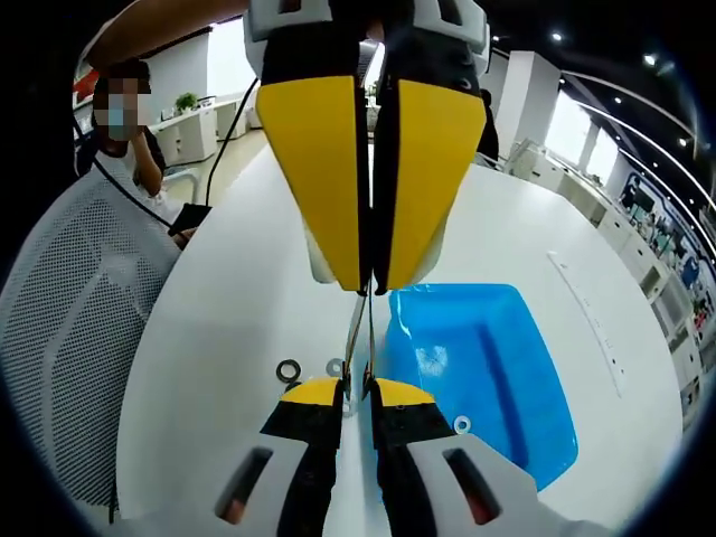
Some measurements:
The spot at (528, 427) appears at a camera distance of 12.5 cm.
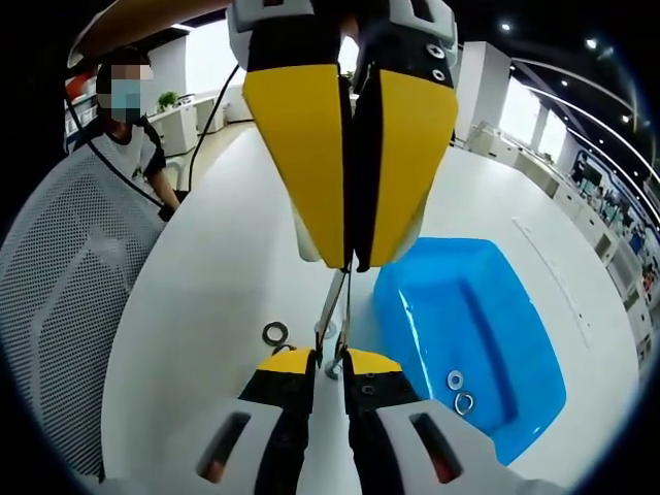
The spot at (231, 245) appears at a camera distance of 20.4 cm.
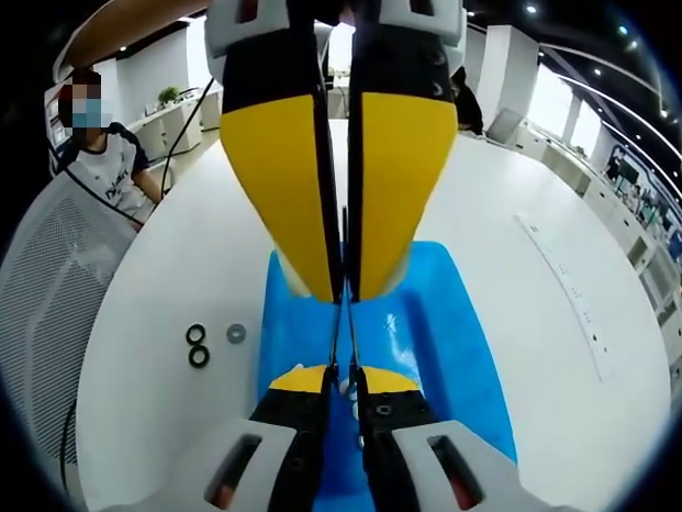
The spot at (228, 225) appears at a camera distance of 24.4 cm.
